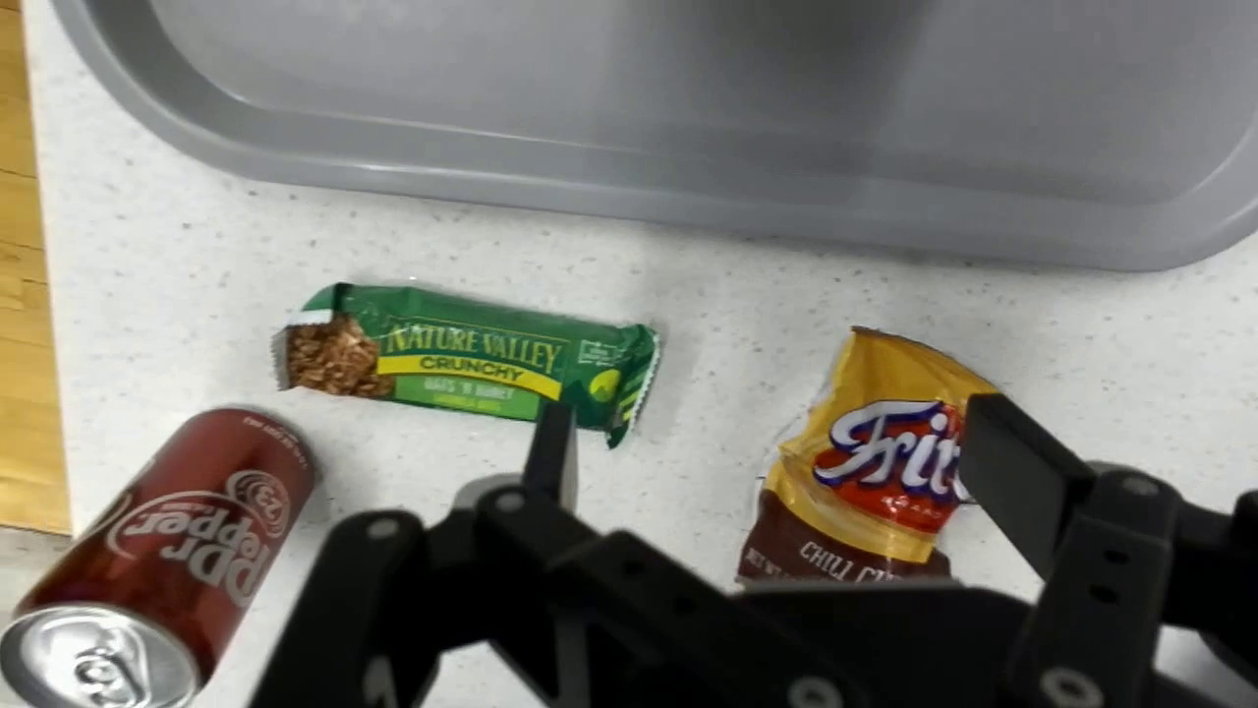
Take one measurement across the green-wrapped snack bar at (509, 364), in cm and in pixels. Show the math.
Real span ≈ 13.2 cm
Edge pixels: (288, 324), (647, 389)
Span in the image = sqrt((647 - 288)^2 + (389 - 324)^2) = 365 px
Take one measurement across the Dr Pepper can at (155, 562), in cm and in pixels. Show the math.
Real span ≈ 5.6 cm
Edge pixels: (103, 514), (232, 633)
Span in the image = sqrt((232 - 103)^2 + (633 - 514)^2) = 176 px
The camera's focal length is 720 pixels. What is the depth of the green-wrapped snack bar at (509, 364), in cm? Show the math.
Distance from the camera = focal length * real span / span in the image = 720 * 13.2 / 365 = 26.0 cm
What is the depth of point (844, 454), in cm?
28.8
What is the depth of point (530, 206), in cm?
24.0
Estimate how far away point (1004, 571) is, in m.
0.355
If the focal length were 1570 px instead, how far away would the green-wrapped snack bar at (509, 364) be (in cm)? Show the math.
Distance from the camera = focal length * real span / span in the image = 1570 * 13.2 / 365 = 56.8 cm
